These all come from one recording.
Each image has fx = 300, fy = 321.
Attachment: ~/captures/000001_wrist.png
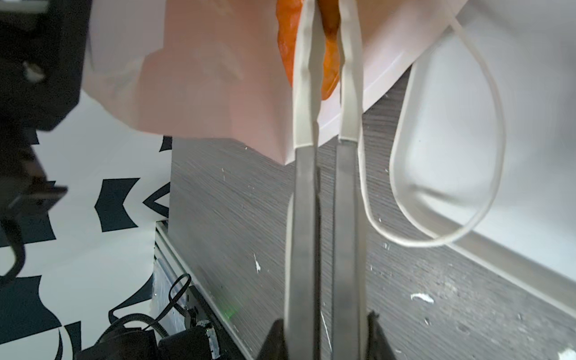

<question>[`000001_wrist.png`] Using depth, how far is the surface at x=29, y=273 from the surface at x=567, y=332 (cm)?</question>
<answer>roughly 72.6 cm</answer>
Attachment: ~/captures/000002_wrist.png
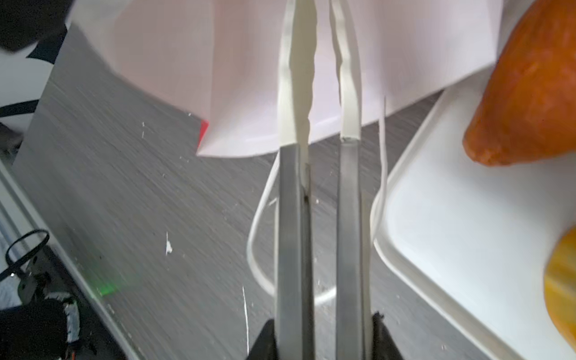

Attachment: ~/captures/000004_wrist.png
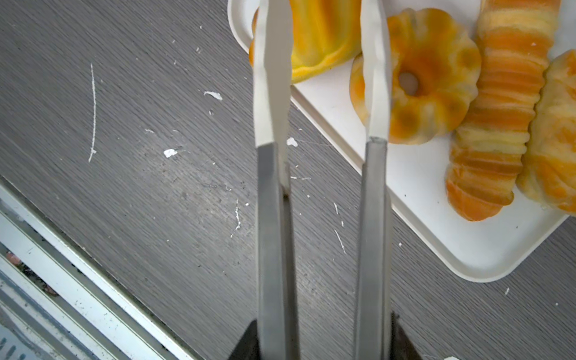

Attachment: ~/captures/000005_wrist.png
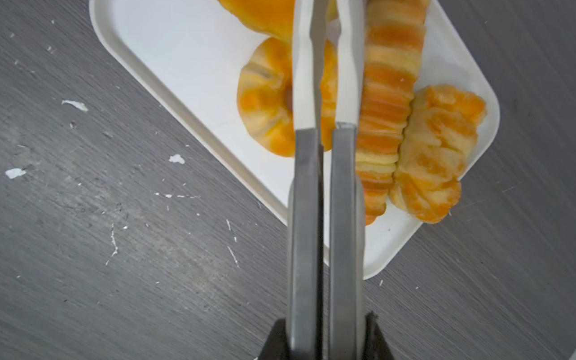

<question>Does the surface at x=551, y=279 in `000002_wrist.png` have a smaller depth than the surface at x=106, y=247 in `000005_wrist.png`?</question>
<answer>yes</answer>
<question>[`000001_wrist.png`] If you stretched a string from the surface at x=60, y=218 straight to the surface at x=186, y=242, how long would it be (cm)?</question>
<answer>roughly 23.1 cm</answer>
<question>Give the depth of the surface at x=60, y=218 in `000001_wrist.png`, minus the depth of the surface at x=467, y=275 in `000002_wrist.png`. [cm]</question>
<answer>39.7 cm</answer>
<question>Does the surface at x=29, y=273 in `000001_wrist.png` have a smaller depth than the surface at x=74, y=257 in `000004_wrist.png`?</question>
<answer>no</answer>
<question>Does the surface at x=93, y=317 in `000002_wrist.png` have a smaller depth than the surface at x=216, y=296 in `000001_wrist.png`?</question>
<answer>yes</answer>
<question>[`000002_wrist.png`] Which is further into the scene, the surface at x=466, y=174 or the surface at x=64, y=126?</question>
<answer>the surface at x=64, y=126</answer>
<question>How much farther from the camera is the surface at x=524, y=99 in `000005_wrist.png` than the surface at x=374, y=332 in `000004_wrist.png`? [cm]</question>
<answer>20.8 cm</answer>
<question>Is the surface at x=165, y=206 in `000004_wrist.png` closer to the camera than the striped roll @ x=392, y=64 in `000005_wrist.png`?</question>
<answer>no</answer>
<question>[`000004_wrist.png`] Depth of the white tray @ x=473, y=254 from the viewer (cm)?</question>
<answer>roughly 23.8 cm</answer>
